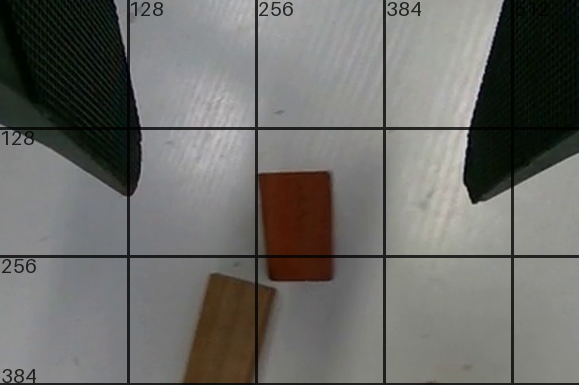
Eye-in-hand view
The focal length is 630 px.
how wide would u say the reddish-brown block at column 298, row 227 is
29mm

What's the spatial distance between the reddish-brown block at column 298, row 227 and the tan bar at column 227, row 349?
61mm

